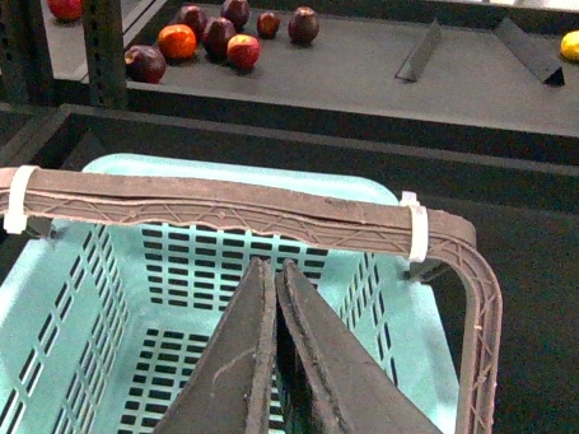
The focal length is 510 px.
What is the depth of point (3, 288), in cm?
33.1
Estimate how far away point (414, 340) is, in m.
0.327
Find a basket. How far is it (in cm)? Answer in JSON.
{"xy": [74, 313], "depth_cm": 40.7}
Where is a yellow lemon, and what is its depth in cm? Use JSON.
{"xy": [578, 45], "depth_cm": 120.9}
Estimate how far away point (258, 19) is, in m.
1.285
